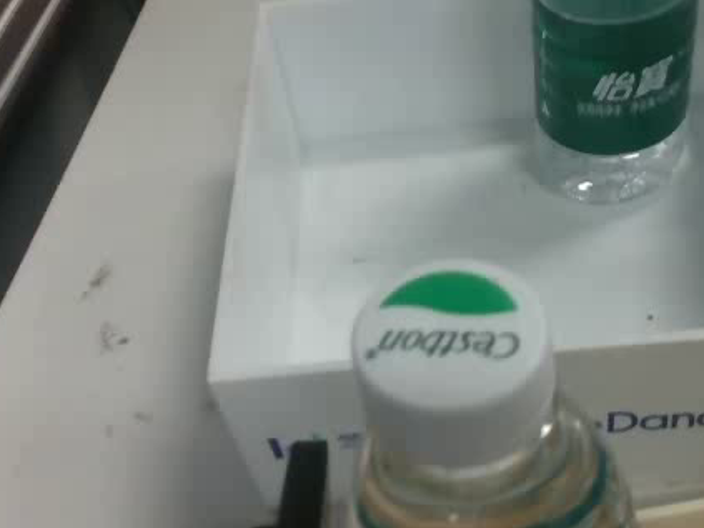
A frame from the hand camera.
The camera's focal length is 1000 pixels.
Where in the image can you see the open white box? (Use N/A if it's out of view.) (646, 378)
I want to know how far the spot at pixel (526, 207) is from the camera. 43.5 cm
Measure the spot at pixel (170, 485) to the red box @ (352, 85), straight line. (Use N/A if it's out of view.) N/A
